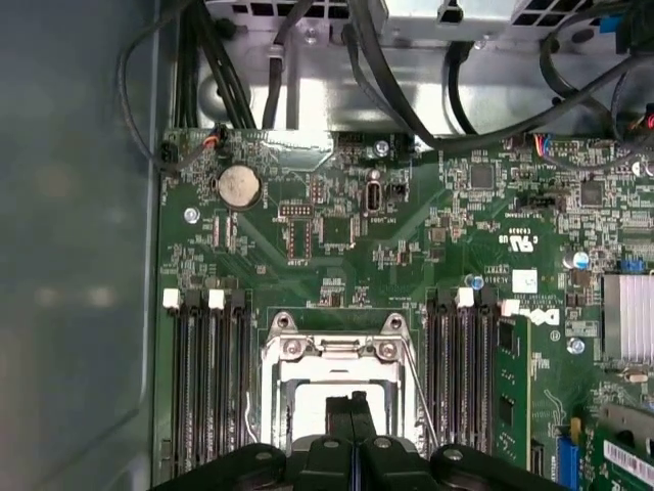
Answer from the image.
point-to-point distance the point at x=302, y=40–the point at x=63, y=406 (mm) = 202
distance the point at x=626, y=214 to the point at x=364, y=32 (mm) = 169
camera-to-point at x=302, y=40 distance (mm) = 221
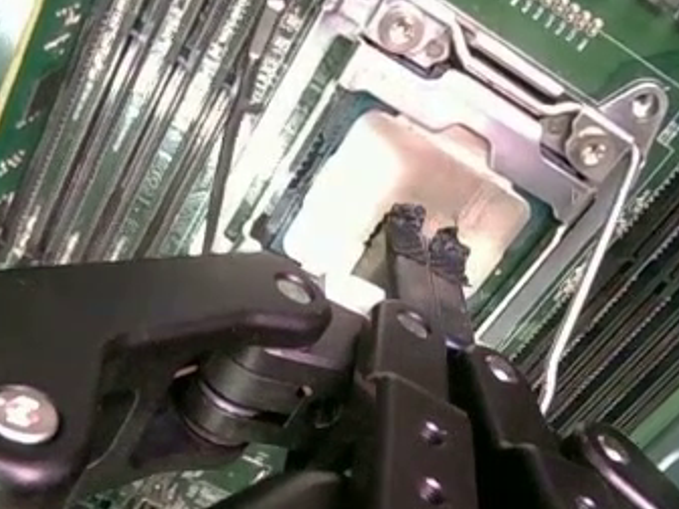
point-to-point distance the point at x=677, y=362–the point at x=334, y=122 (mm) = 102
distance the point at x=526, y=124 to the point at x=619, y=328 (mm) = 58
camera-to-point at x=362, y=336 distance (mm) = 119
